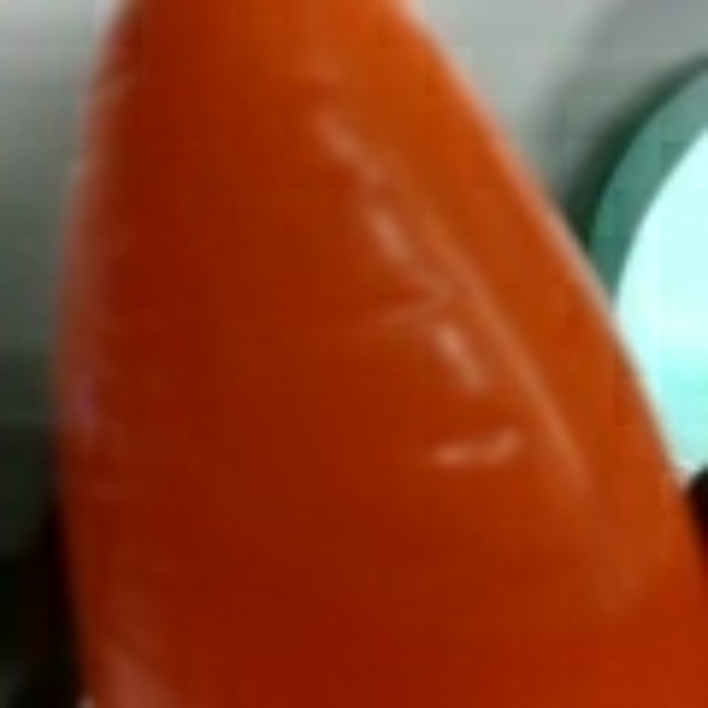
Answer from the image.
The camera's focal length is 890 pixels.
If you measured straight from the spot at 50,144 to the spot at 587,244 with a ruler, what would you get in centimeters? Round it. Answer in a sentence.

I'd say 14cm.

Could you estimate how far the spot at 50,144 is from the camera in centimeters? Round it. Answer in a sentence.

Its depth is about 22cm.

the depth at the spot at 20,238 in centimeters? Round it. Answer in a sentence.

The camera is 23cm from the spot at 20,238.

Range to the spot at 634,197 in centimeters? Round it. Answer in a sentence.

The camera is 22cm from the spot at 634,197.

